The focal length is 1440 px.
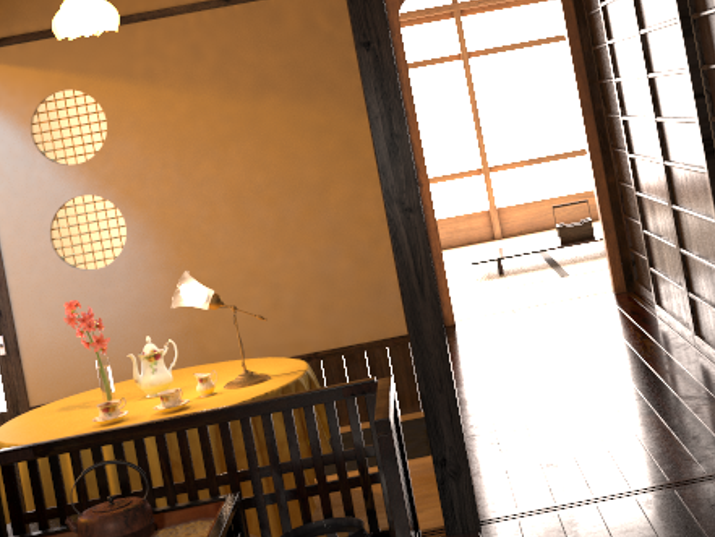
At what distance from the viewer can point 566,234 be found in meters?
10.2

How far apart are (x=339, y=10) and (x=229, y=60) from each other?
68cm

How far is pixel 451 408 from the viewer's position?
4296mm

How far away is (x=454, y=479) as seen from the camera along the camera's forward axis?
4318mm

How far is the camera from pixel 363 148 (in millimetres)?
8105

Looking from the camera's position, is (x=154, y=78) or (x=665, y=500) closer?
(x=665, y=500)

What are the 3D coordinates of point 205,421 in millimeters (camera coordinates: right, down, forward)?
(-435, 432, 4276)

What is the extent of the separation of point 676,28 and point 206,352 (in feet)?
12.5

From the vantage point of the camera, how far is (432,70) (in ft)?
53.8

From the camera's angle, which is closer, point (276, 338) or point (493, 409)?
point (493, 409)

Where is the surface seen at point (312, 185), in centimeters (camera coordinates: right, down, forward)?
(-25, -47, 814)

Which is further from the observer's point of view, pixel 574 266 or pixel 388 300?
pixel 574 266

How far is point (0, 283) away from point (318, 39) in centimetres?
222

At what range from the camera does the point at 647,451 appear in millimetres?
4782

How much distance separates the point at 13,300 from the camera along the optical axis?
8.26 meters

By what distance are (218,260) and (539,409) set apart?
297cm

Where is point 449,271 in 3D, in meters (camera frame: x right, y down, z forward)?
(0.69, 0.02, 10.74)

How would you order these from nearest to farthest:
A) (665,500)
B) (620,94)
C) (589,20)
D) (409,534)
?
(409,534), (665,500), (620,94), (589,20)

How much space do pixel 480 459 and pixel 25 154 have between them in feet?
13.2

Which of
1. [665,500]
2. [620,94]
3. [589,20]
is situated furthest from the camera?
[589,20]

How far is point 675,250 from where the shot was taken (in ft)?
21.0

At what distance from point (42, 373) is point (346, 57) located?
96.1 inches

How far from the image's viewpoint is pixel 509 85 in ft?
53.9
